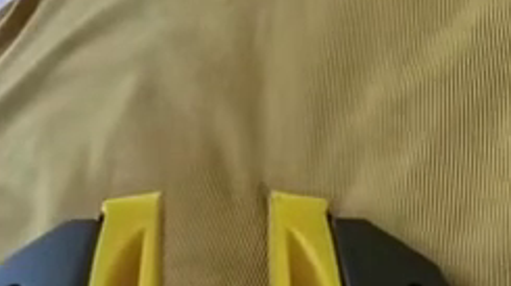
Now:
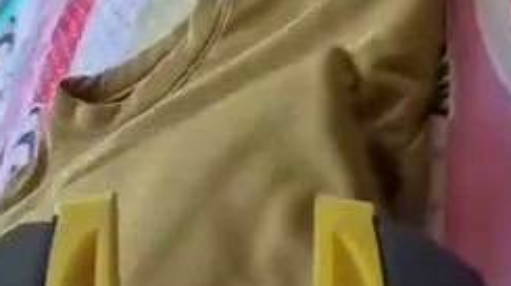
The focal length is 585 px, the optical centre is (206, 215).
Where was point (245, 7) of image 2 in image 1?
out of view
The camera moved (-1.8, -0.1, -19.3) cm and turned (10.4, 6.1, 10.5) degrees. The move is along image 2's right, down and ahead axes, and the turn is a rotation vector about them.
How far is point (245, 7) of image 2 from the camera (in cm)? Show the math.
In image 1: out of view, so can't triangulate
Depth by eye ~ 43.3 cm
